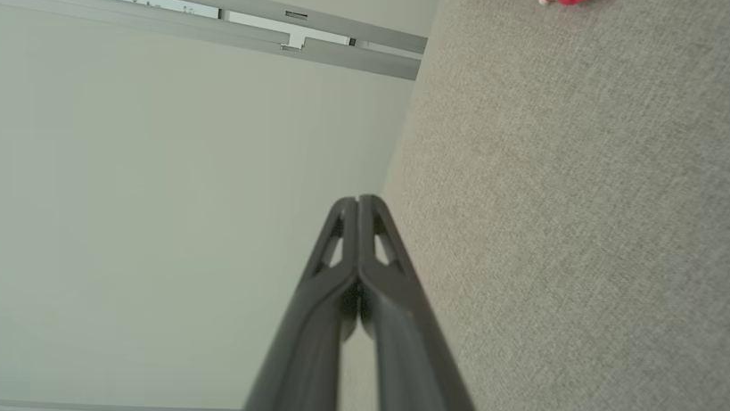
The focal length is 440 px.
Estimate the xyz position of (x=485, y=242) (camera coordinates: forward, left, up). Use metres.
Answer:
(0.262, -0.070, -0.021)

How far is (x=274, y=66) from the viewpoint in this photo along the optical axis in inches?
28.49

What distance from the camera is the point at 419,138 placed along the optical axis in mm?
390

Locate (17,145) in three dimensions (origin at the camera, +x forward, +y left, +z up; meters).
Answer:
(0.695, 0.585, 0.099)

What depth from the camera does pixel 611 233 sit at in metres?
0.18

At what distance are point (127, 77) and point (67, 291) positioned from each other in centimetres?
48.6

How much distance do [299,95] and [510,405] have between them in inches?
24.90

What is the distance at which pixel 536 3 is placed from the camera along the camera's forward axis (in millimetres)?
241

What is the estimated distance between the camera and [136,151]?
74.6 centimetres

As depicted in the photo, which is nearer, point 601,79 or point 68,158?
point 601,79

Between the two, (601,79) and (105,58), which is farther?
(105,58)

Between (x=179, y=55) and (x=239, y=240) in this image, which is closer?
(x=179, y=55)

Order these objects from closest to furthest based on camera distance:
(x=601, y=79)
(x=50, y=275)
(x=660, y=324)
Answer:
(x=660, y=324) → (x=601, y=79) → (x=50, y=275)

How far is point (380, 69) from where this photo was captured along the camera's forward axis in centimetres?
76.0

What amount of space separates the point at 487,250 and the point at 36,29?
723 millimetres

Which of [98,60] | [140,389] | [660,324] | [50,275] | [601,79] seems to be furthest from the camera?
[140,389]

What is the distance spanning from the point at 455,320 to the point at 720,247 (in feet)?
0.54

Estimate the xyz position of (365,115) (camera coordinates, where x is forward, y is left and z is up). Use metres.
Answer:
(0.797, 0.000, 0.166)

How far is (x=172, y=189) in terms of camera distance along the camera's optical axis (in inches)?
31.49

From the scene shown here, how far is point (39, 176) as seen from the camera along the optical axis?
73.3 cm

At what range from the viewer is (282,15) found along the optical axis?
2.231 feet

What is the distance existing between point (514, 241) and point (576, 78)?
8.6 centimetres

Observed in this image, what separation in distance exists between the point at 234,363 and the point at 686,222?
1081mm
